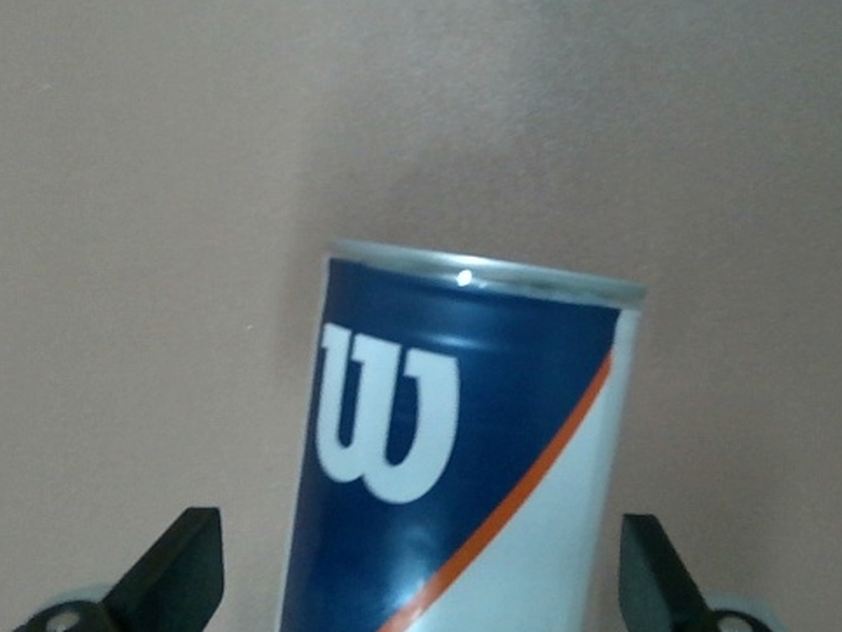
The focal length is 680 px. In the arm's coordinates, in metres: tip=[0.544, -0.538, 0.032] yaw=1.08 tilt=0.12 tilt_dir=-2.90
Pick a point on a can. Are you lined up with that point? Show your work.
Can: pixel (460, 482)
Going straight down, the gripper lands at: (422, 552)
Error right in the image ~ 0.013 m
Error up in the image ~ 0.026 m
Image right, in the arm's axes = (cos(yaw), sin(yaw)) = (cos(1.08), sin(1.08)) = (0.471, 0.882)
Image up, in the arm's axes = (-sin(yaw), cos(yaw)) = (-0.882, 0.471)
Move = error right * image right + error up * image up = 0.013 * (0.471, 0.882) + 0.026 * (-0.882, 0.471) = (-0.017, 0.024) m
Target = tip + move = (0.544, -0.538) + (-0.017, 0.024) = (0.527, -0.514) m
Distance to move = sqrt((-0.017)**2 + 0.024**2) = 0.029 m
Lined up (within 0.02 m)? 0.029 >= 0.02, so no
